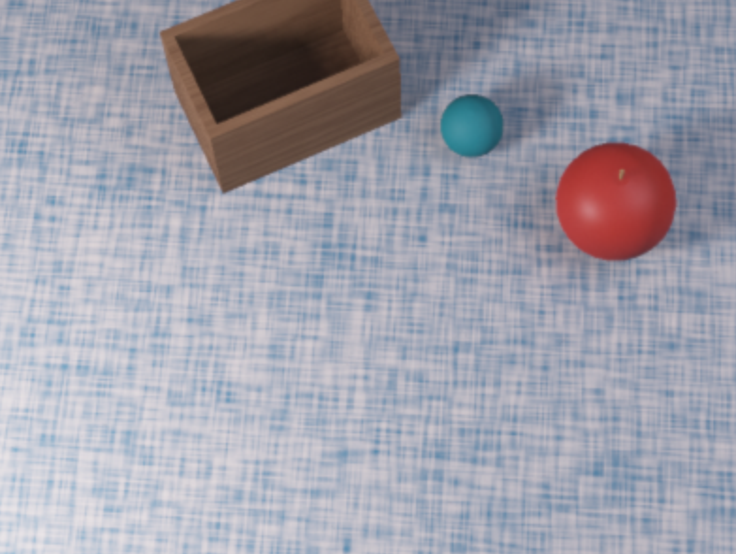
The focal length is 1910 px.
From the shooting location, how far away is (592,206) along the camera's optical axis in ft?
3.97

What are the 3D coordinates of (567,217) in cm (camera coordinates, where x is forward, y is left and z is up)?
(122.6, -12.8, 3.8)

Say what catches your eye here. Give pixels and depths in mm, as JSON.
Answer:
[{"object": "bin", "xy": [277, 63], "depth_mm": 1325}]

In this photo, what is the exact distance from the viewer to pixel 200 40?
126.2 centimetres

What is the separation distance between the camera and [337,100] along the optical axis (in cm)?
124.5

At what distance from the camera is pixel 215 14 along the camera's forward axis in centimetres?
124.9

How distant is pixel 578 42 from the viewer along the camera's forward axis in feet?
4.36

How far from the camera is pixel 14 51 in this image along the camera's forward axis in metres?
1.34

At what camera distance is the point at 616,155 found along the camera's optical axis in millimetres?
1218

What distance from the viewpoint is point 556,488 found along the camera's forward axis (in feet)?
3.96

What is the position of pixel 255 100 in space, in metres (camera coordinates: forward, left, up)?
(1.315, 0.078, 0.122)
